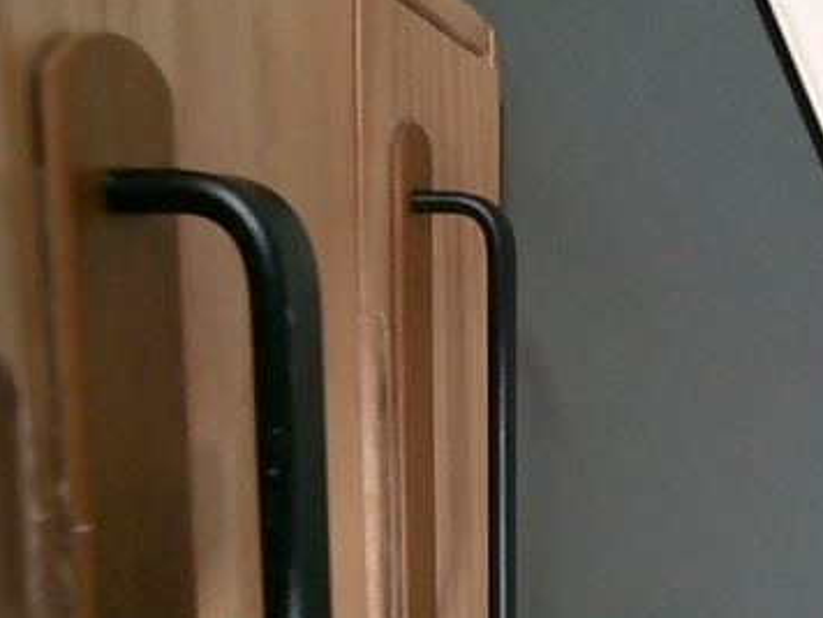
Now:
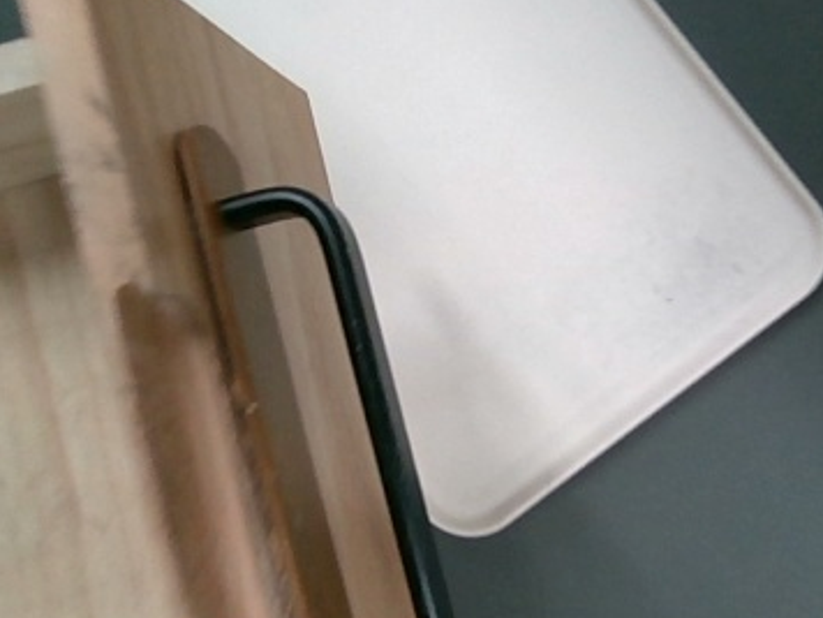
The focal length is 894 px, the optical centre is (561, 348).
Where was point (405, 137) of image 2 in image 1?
out of view
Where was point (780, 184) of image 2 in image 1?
out of view
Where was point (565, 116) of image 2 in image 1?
out of view
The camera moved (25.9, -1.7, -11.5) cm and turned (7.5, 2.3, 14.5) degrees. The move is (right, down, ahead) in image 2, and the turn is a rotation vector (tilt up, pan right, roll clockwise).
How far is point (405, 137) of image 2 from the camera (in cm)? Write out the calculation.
In image 1: out of view, so can't triangulate
Depth ~ 49.9 cm
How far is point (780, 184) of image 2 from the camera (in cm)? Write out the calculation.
In image 1: out of view, so can't triangulate
Depth ~ 47.5 cm
